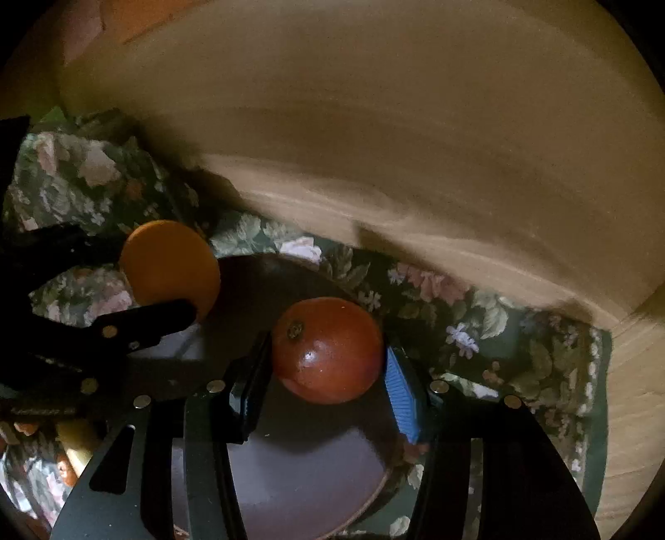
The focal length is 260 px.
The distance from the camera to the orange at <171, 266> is 113 mm.
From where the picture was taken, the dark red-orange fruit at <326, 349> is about 91 mm away.
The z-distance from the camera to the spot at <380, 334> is 103 mm.
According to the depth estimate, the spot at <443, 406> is 62 mm from the camera.
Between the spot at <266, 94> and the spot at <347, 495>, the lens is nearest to the spot at <347, 495>.
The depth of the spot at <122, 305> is 85 mm.
